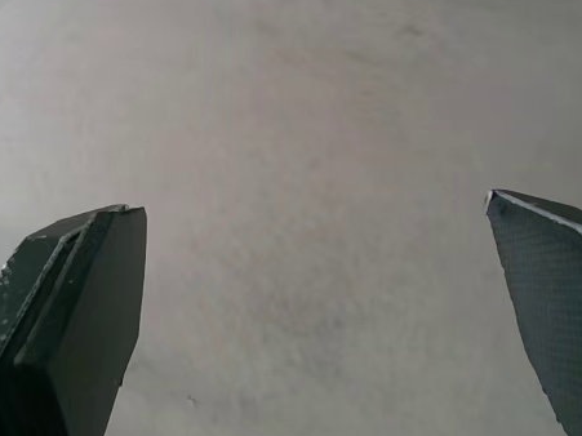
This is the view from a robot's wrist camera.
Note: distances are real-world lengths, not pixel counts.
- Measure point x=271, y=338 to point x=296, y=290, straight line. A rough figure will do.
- 2 cm
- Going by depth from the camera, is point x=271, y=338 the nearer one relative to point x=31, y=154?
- yep
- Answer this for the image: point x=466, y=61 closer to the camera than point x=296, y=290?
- nope
